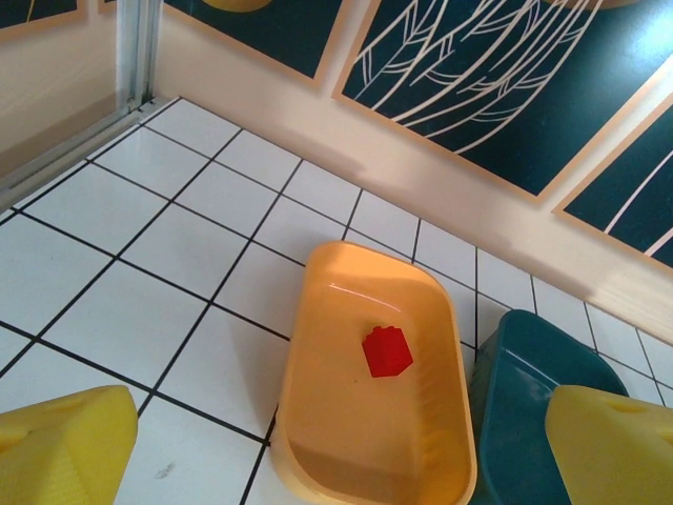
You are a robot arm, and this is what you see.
**Question:** Check whether the spot at (133, 427) lies at a greater depth than the spot at (626, 37). True or false?
**Answer:** false

**Question:** Check whether the spot at (628, 211) lies at a greater depth than the spot at (170, 298). True or false?
**Answer:** true

**Question:** Check whether the spot at (498, 56) lies at a greater depth than the spot at (131, 440). True or false?
**Answer:** true

**Question:** Taking depth into account, what's the distance between the spot at (131, 440) and the spot at (170, 298), in cm? Round it. Just the number.
**Answer:** 32

**Question:** Range to the spot at (604, 384), in cm? Round it. Just the number.
**Answer:** 47

**Question:** The spot at (626, 37) to the spot at (628, 211), how far, in cm? Round it. Just the number.
**Answer:** 23

